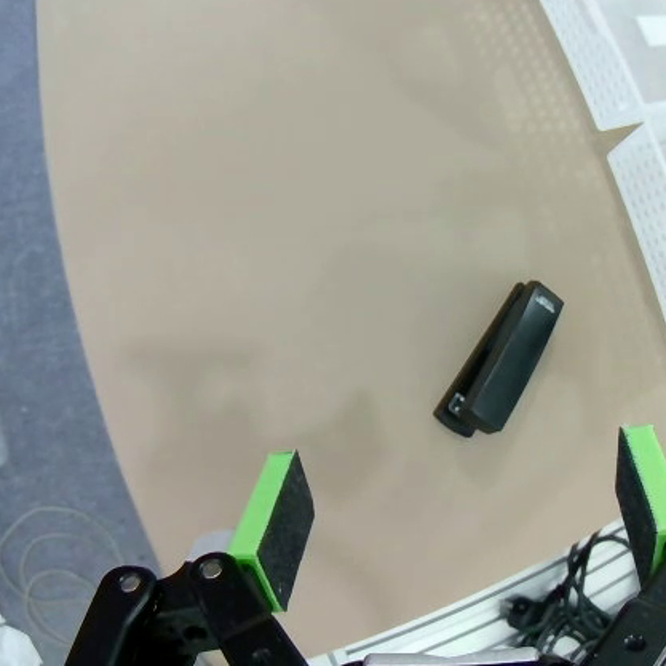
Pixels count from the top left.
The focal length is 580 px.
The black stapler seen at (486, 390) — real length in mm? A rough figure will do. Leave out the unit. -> 120
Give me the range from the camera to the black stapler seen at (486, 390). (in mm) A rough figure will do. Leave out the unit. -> 369
